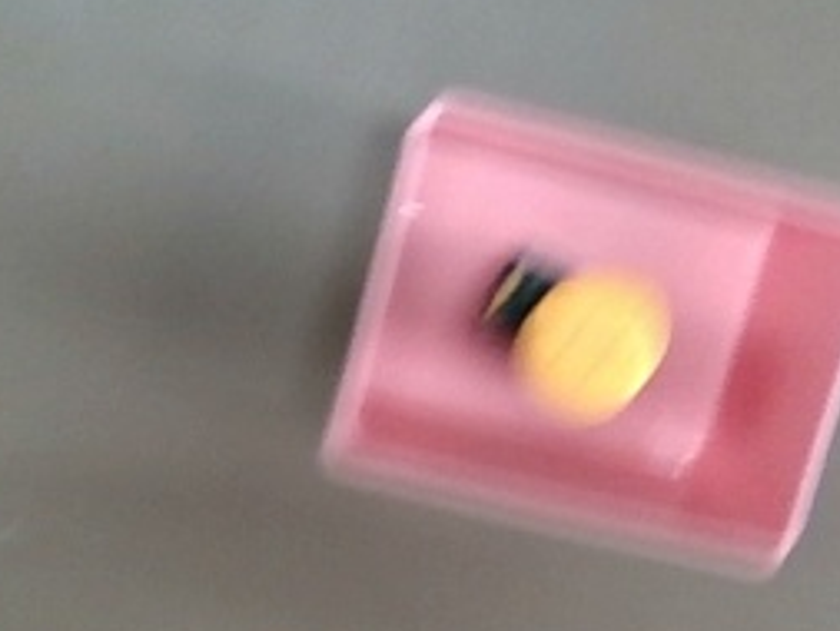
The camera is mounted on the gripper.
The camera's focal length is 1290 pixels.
Query: For grasp planning: is the width of the yellow button less than 1.1 inches? Return JSON.
Result: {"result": false}
Query: in this photo, which way does the pink bin at column 768, row 264 have to slide to end up at the yellow button: right or left? Return JSON.
Result: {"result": "left"}
